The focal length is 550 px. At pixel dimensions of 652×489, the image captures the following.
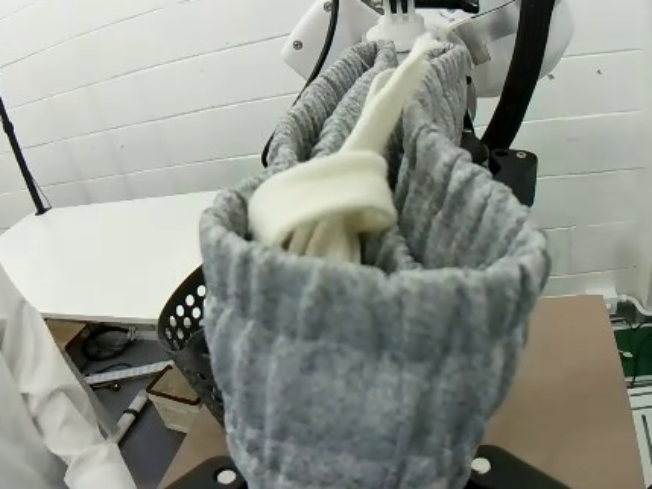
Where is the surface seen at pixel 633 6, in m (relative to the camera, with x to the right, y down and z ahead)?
(0.935, -0.694, 1.360)

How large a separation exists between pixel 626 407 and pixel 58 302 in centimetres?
113.0

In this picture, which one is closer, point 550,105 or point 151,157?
point 550,105

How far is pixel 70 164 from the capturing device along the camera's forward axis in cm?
210.0

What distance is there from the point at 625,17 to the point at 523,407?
1.324 metres

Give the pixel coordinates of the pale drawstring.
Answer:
(327, 198)

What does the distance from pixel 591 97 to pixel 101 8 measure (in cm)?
171.7

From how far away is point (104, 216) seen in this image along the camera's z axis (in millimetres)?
1556

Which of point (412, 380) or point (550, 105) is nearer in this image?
point (412, 380)

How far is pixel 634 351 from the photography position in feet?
4.908

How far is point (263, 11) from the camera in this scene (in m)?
1.657

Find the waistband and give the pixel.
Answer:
(376, 347)

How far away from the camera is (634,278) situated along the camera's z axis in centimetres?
179.4

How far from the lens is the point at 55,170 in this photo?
6.998ft

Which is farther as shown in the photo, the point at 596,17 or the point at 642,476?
the point at 596,17

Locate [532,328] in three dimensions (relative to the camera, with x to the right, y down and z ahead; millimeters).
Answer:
(306, 126, 768)

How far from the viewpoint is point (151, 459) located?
175.0 centimetres

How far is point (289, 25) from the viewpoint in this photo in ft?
5.448

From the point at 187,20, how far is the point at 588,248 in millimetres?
1606
